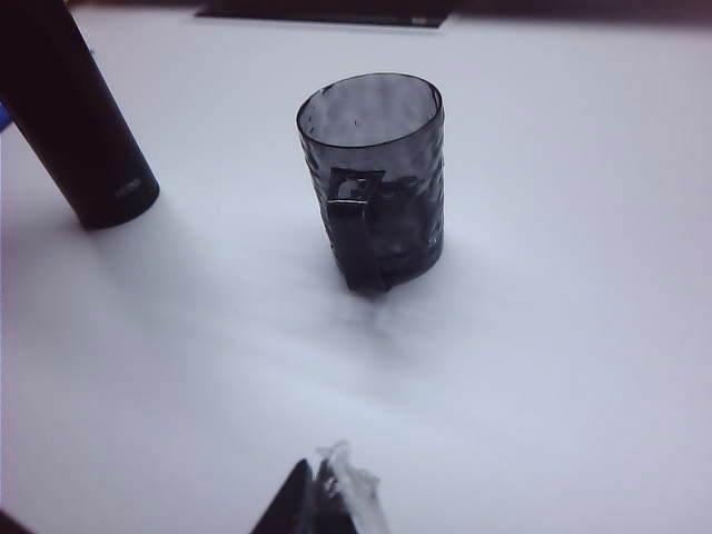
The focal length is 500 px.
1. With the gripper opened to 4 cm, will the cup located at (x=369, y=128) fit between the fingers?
No
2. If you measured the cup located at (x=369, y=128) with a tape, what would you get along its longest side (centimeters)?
12.0
